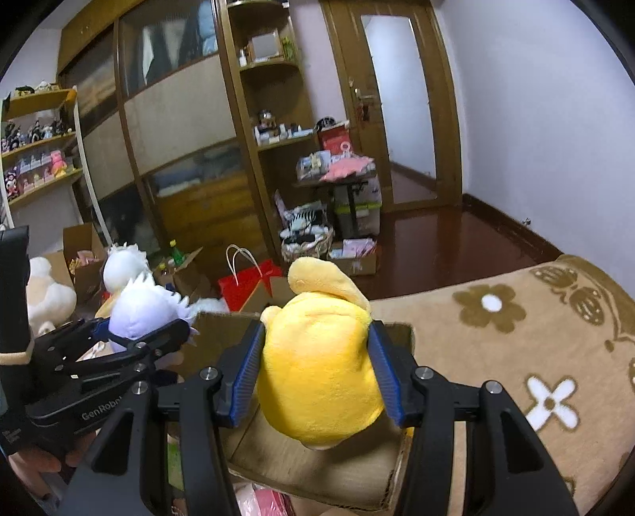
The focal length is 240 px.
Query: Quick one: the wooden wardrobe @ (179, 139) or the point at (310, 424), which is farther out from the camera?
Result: The wooden wardrobe @ (179, 139)
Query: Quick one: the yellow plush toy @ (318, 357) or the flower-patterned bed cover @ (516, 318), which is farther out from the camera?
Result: The flower-patterned bed cover
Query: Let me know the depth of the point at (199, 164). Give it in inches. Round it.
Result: Approximately 47 in
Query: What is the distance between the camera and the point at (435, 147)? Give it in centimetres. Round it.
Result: Approximately 160 cm
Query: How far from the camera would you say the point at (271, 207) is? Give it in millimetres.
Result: Approximately 1213 mm
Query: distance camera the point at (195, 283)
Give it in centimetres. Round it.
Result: Approximately 108 cm
